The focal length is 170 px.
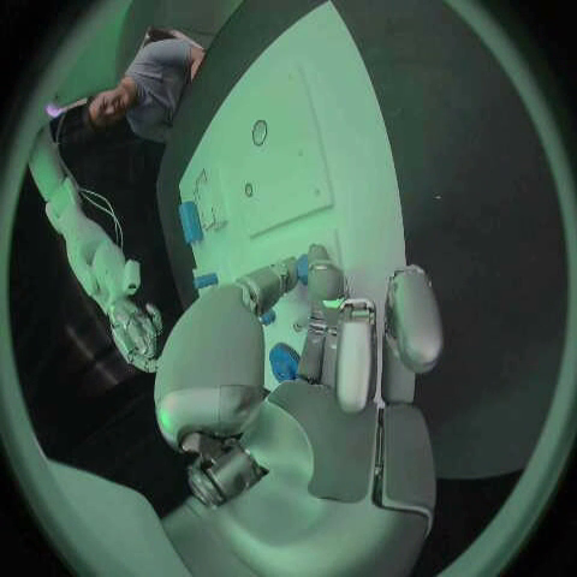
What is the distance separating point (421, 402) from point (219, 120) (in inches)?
14.05

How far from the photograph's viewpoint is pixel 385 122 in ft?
0.266

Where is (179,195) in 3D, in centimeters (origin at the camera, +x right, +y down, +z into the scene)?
(-24.4, -16.8, 29.0)

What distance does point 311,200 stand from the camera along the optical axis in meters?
0.127

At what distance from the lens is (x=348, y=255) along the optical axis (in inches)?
4.95

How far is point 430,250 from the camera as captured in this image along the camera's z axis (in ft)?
0.297

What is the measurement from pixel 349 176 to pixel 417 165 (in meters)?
0.051

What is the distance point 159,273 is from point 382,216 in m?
0.690

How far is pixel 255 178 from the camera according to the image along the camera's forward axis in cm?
15.3

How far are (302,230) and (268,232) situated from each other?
40 millimetres

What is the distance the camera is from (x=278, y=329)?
195 millimetres

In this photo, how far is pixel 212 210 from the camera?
0.625ft

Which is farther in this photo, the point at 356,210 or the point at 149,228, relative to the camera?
the point at 149,228

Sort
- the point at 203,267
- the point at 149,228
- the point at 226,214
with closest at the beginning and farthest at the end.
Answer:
the point at 226,214
the point at 203,267
the point at 149,228

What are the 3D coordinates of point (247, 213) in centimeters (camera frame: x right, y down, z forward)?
(-4.9, -7.0, 17.3)

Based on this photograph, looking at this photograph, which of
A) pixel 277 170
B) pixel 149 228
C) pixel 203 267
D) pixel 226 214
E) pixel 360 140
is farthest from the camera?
pixel 149 228

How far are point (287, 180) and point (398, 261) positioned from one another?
10.5 centimetres

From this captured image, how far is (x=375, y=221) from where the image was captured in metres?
0.107

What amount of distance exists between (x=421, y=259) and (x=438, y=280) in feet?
0.061

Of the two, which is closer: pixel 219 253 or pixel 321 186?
pixel 321 186

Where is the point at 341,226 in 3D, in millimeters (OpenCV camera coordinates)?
(40, -40, 122)

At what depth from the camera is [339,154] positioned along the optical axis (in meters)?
0.106

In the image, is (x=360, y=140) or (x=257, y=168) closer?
(x=360, y=140)
